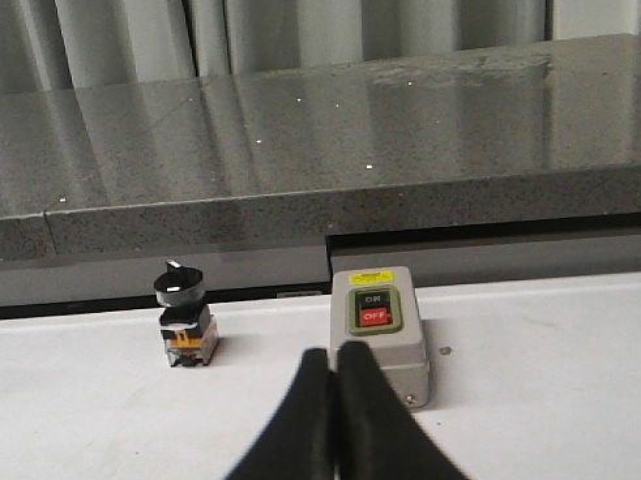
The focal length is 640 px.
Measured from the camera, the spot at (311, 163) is 0.576 m away.
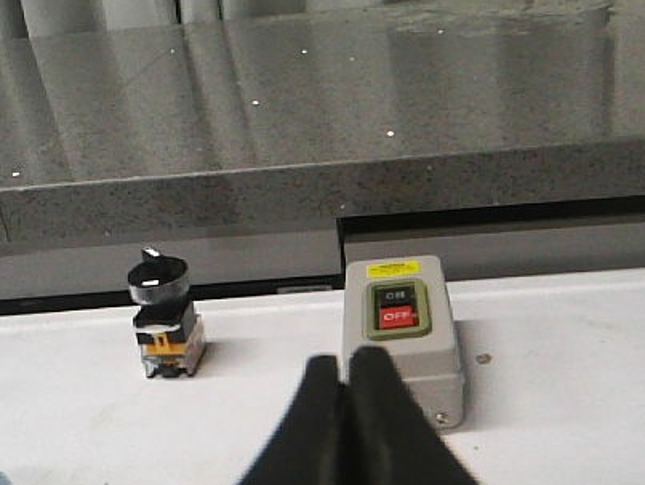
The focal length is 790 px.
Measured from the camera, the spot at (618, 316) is 0.483 m away.
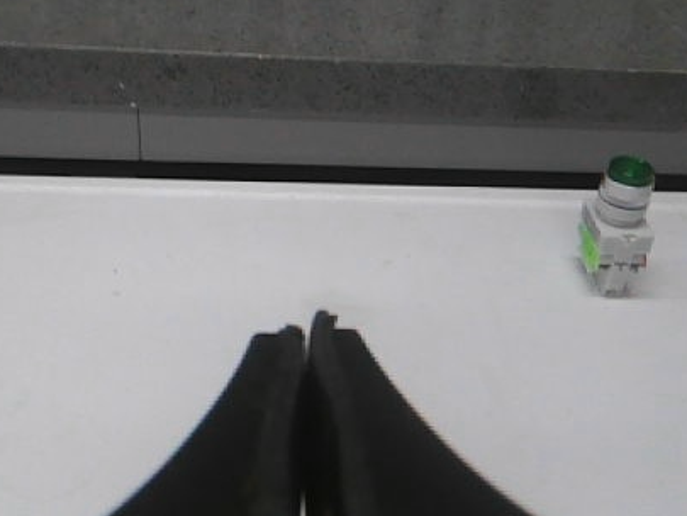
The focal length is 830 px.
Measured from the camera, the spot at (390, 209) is 0.561 m away.
